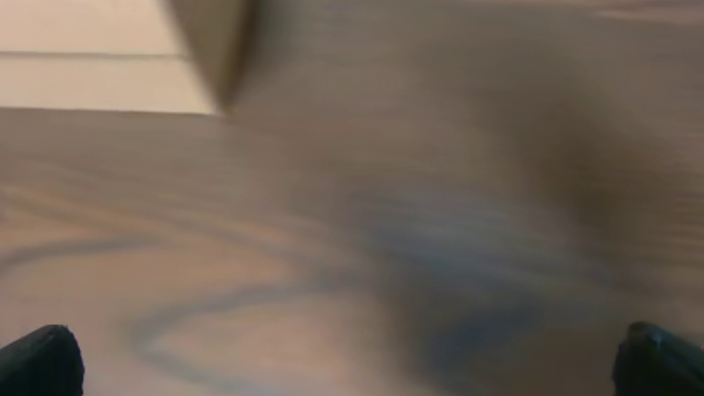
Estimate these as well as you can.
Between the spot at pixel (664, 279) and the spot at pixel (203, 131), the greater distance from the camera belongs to the spot at pixel (203, 131).
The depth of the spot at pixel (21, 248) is 11.0 inches.
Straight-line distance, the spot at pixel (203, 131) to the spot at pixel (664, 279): 9.5 inches.
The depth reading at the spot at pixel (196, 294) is 10.5 inches.
